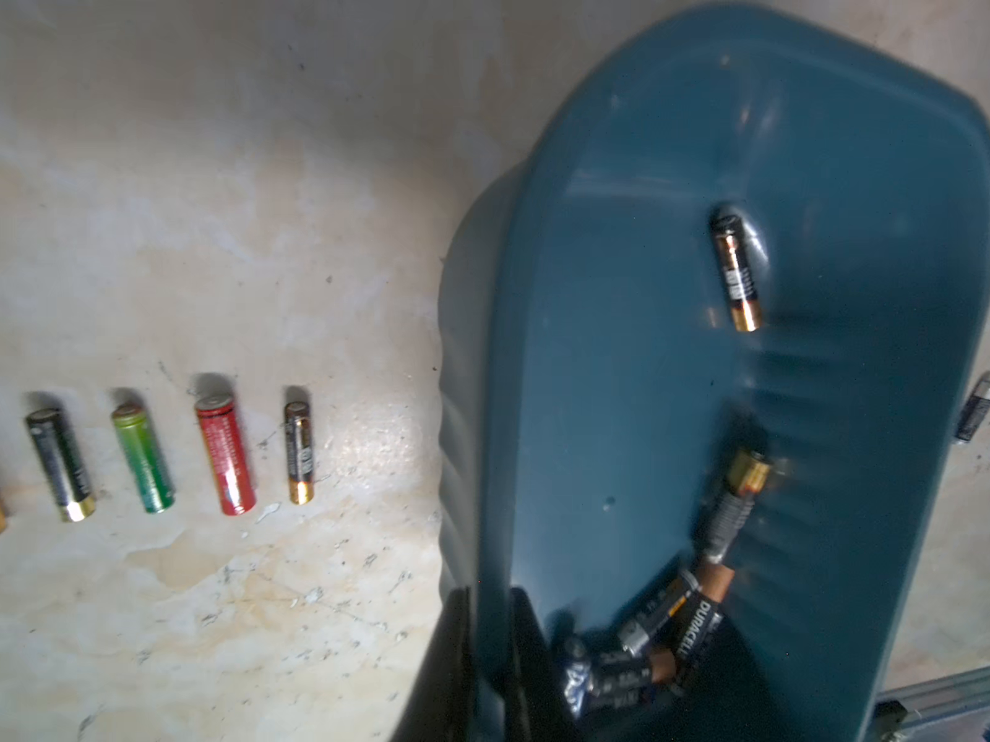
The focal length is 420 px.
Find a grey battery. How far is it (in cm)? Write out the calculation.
Pixel: (48, 426)
Edges: (42, 409), (82, 519)
Size in the image = sqrt((82 - 42)**2 + (519 - 409)**2) = 117 px
Physical size ~ 4.4 cm
Distance = focal length * physical size / size in the image = 420 * 4.4 / 117 = 15.8 cm
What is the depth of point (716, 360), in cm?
16.2
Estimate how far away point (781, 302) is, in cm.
15.3
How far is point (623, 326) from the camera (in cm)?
14.9
